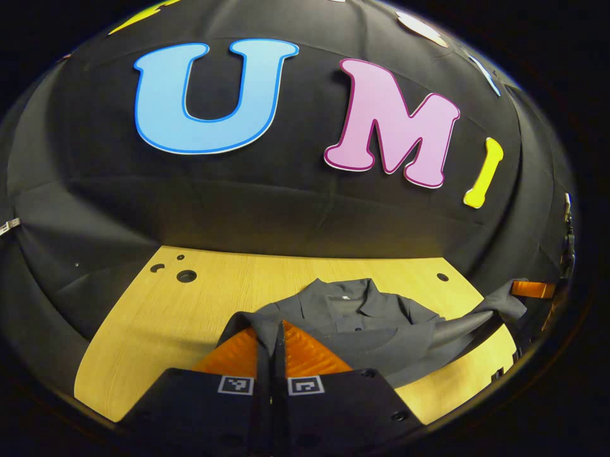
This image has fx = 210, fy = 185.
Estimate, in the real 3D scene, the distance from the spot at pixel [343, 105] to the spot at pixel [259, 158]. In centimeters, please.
21.2 centimeters
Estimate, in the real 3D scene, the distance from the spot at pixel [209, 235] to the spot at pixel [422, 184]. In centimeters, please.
58.5 centimeters
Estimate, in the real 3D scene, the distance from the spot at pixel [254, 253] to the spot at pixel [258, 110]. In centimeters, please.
43.0 centimeters
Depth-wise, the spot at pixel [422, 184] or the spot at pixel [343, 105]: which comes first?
the spot at pixel [343, 105]
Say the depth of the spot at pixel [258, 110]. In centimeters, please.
30.5 centimeters
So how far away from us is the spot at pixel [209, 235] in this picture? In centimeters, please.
50.1 centimeters
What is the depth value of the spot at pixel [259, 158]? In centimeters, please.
37.1 centimeters
